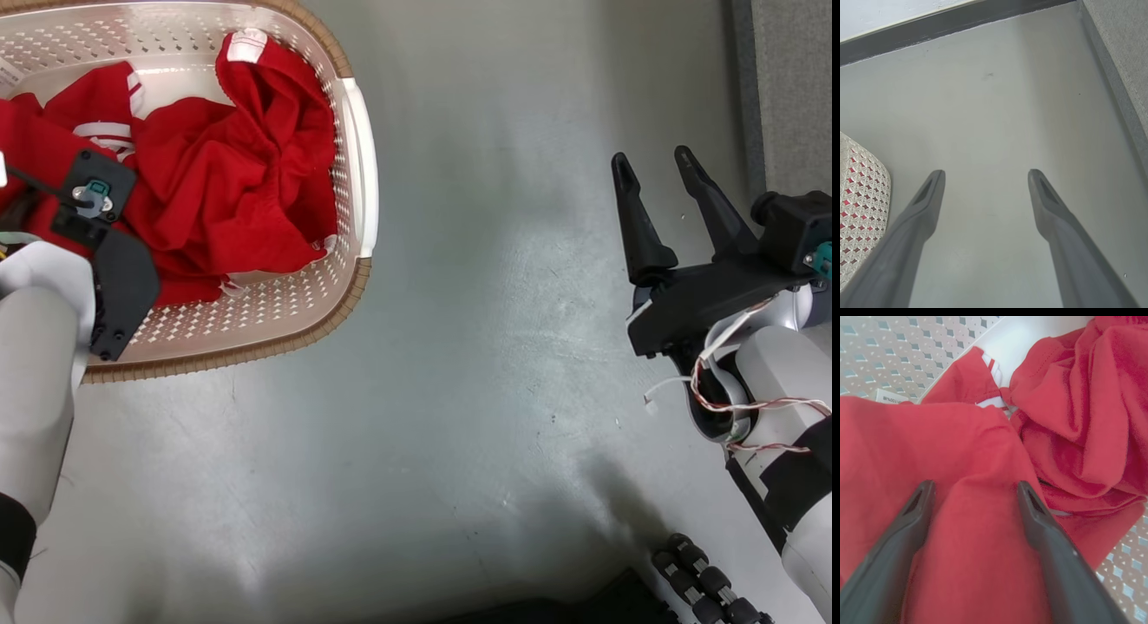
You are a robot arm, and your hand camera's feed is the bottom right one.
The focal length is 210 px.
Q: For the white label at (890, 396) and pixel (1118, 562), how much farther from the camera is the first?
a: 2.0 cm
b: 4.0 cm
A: b
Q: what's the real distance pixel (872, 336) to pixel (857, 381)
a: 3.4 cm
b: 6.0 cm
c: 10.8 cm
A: a
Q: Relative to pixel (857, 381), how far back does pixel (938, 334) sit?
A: 2.3 cm
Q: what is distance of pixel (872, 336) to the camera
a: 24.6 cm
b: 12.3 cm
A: b
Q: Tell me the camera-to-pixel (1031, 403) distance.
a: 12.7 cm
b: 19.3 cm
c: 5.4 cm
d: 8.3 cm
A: a
